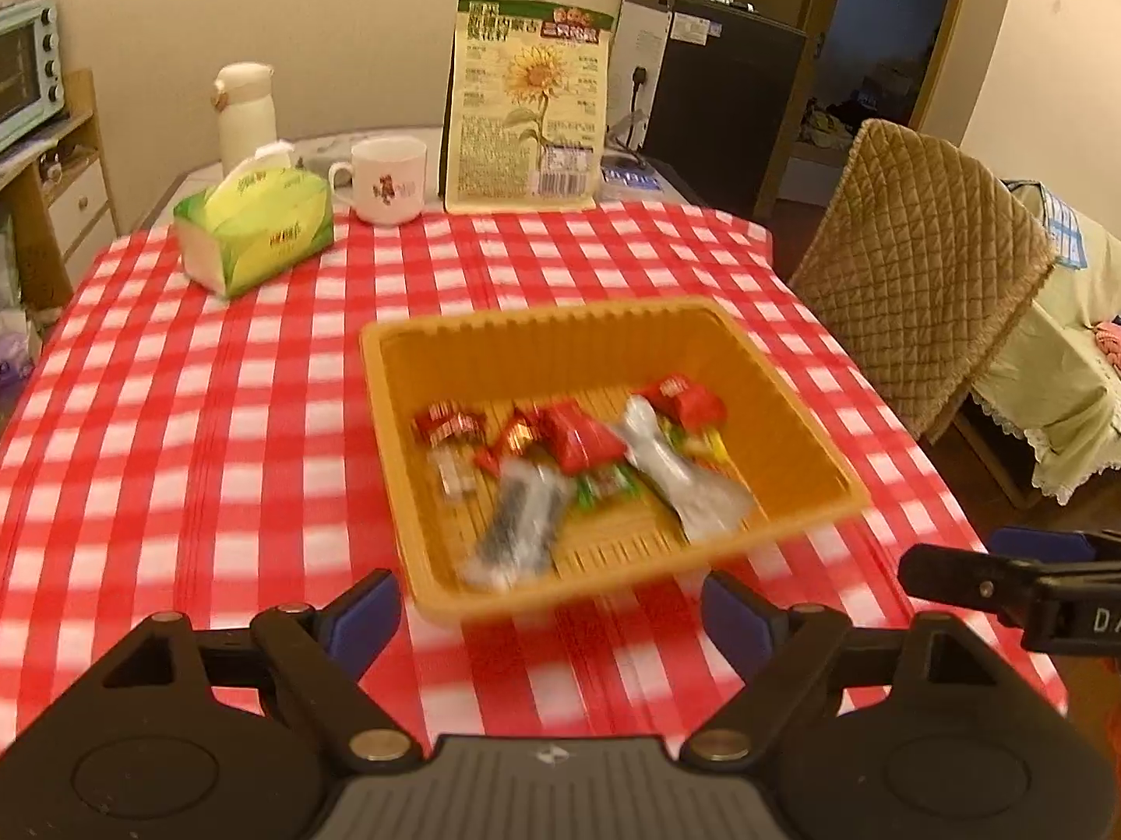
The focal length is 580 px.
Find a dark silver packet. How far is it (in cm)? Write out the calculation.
Position in the image: (519, 525)
Edge pixels: (492, 518), (554, 542)
Size in pixels = sqrt((554 - 492)^2 + (542 - 518)^2) = 66 px
Real size ≈ 3.8 cm
Depth = focal length * real size / size in pixels = 580 * 3.8 / 66 = 33.4 cm
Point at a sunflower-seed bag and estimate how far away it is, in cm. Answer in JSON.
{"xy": [531, 100], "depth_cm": 60.0}
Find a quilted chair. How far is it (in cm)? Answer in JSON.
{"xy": [924, 271], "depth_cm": 79.1}
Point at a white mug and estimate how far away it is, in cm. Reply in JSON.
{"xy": [386, 178], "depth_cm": 54.8}
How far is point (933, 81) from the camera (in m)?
1.462
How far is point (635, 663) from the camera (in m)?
0.297
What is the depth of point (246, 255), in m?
0.457
